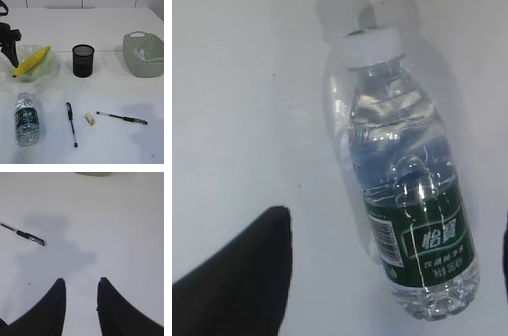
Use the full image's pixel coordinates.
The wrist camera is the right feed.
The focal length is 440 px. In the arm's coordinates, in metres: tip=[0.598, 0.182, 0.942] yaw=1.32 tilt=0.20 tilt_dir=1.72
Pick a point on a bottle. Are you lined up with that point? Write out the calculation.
Bottle: pixel (403, 217)
Going straight down, the gripper lands at: (353, 108)
Error right in the image ≈ 0.026 m
Error up in the image ≈ -0.057 m
Image right, in the arm's axes = (cos(yaw), sin(yaw)) = (cos(1.32), sin(1.32)) = (0.248, 0.969)
Image up, in the arm's axes = (-sin(yaw), cos(yaw)) = (-0.969, 0.248)
Move = error right × image right + error up × image up = 0.026 × (0.248, 0.969) + (-0.057) × (-0.969, 0.248) = (0.062, 0.011) m
Goal = tip + move = (0.598, 0.182) + (0.062, 0.011) = (0.660, 0.193) m
Length of the move = √(0.062² + 0.011²) = 0.063 m
Lined up (within 0.02 m)? 0.063 ≥ 0.02, so no
